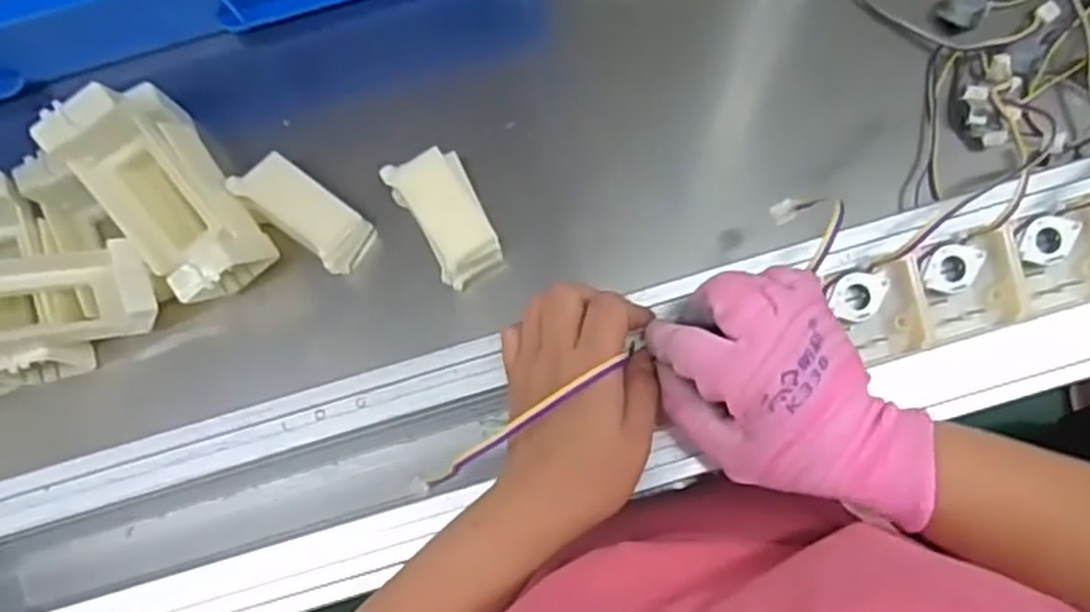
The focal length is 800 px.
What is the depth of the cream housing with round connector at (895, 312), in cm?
41.4
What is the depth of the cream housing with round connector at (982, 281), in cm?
41.4
